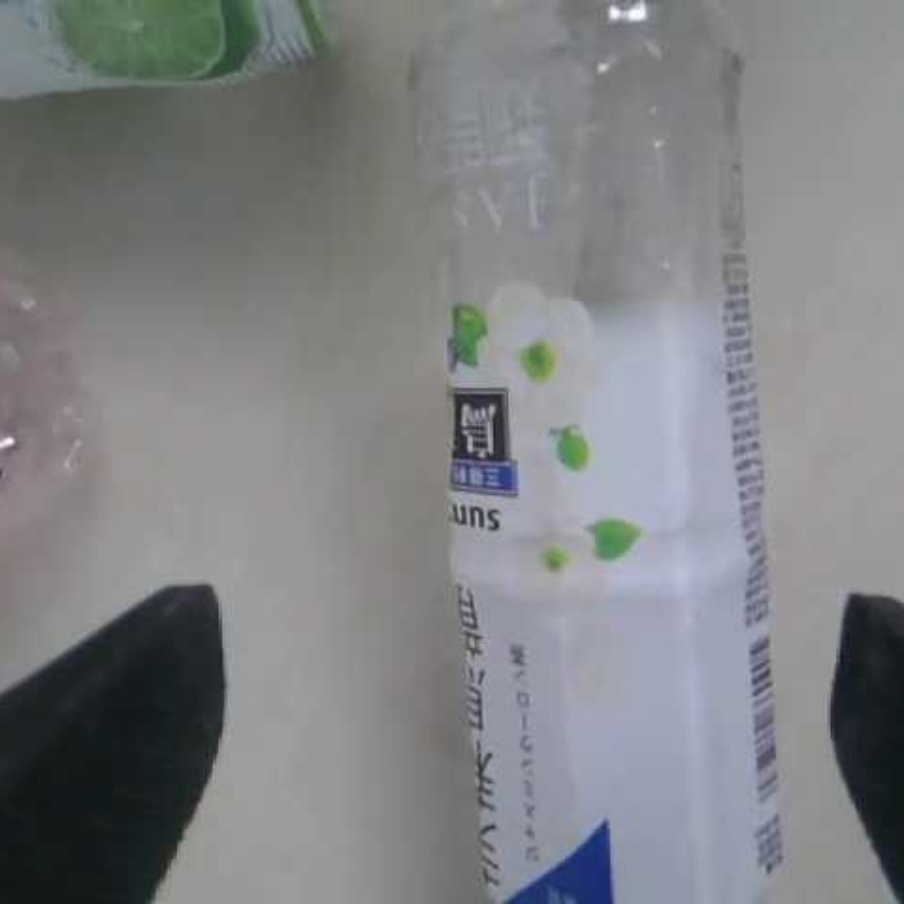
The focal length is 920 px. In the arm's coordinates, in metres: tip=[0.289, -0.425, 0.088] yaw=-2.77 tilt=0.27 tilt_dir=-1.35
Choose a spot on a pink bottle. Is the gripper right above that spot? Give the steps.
Pink bottle: pixel (10, 400)
Spot straight below the gripper: (530, 569)
Gap right in the picture ~ -0.095 m
Gap up in the picture ~ 0.028 m
Picture right, in the arm's axes = (cos(yaw), sin(yaw)) = (cos(-2.77), sin(-2.77)) = (-0.932, -0.363)
Picture up, in the arm's axes = (-sin(yaw), cos(yaw)) = (0.363, -0.932)
Move = gap right * picture right + gap up * picture up = -0.095 * (-0.932, -0.363) + 0.028 * (0.363, -0.932) = (0.099, 0.008) m
Target = tip + move = (0.289, -0.425) + (0.099, 0.008) = (0.388, -0.417) m
Distance to move = sqrt(0.099**2 + 0.008**2) = 0.099 m
Lined up (within 0.02 m)? 0.099 >= 0.02, so no
